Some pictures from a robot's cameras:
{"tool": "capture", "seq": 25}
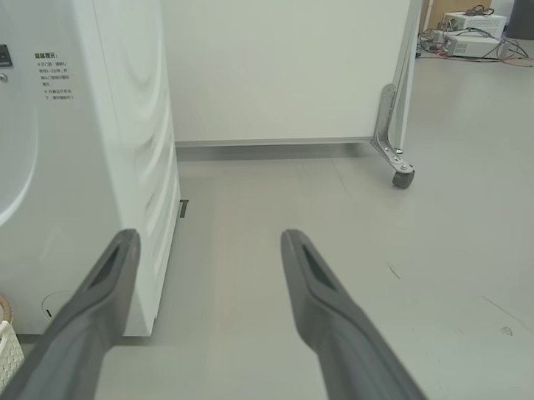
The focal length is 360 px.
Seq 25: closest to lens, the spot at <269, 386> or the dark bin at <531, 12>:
The spot at <269, 386>
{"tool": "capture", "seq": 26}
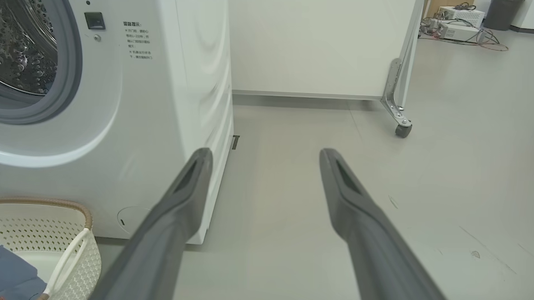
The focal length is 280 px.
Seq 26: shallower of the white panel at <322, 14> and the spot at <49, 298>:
The spot at <49, 298>
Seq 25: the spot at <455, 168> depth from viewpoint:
1153 millimetres
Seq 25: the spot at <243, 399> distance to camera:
497 millimetres
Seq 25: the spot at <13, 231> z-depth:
400 millimetres
